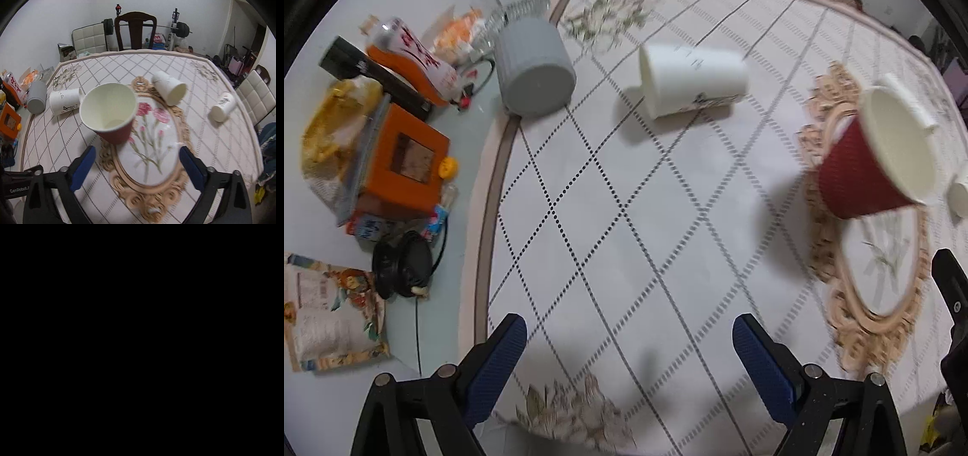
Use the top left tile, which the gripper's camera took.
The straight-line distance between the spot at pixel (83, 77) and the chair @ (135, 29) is 863 millimetres.
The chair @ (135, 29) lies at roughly 790 millimetres from the camera.
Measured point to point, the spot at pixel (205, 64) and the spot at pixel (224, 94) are 307 millimetres apart.
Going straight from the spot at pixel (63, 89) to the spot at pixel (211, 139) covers 516 millimetres.
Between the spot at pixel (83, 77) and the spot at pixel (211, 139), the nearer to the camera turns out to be the spot at pixel (211, 139).
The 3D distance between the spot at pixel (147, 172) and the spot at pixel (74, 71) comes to 483 millimetres.
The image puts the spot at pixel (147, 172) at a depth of 195 millimetres.
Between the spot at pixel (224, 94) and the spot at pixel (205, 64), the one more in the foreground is the spot at pixel (224, 94).
